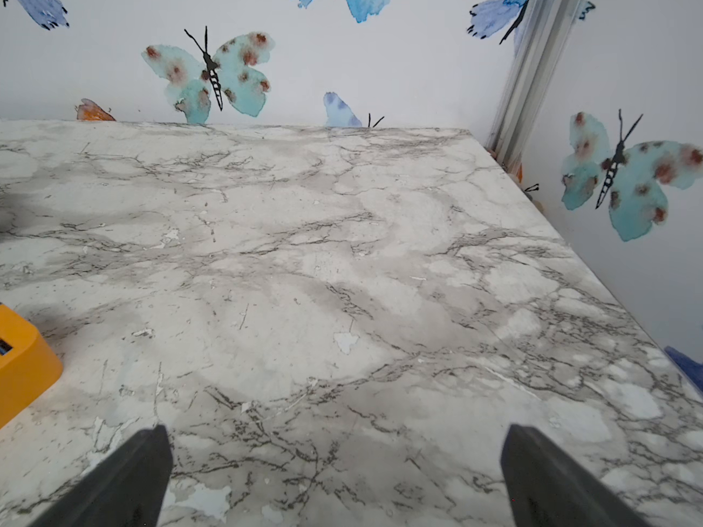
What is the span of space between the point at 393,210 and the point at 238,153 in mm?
185

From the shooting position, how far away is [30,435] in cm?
17.2

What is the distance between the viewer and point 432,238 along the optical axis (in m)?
0.325

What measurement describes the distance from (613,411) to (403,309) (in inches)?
5.11

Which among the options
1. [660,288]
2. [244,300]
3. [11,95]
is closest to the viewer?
[244,300]

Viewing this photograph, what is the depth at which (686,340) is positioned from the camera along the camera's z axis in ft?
1.028

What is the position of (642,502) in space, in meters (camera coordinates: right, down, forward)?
(0.141, 0.108, 0.193)

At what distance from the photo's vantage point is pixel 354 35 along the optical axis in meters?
0.412

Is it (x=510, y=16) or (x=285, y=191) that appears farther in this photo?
(x=510, y=16)

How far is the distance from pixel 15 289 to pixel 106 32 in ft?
0.973

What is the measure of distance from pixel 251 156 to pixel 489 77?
12.22 inches

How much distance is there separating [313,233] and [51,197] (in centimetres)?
23.7

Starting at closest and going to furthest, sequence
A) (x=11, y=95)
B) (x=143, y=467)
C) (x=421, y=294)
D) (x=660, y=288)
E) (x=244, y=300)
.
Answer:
(x=143, y=467) < (x=244, y=300) < (x=421, y=294) < (x=660, y=288) < (x=11, y=95)

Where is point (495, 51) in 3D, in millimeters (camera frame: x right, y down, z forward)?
(172, -240, 441)

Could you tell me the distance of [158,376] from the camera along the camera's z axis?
202 mm

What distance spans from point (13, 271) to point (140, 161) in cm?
15.9

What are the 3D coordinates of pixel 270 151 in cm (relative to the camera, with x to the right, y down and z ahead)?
(-9.3, -12.0, 40.4)

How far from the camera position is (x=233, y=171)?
36.6 centimetres

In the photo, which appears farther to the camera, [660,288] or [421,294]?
[660,288]

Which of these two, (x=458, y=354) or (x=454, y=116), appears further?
(x=454, y=116)

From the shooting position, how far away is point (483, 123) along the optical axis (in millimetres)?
493

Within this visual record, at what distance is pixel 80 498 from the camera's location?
69mm

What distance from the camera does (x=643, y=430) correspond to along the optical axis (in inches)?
8.67
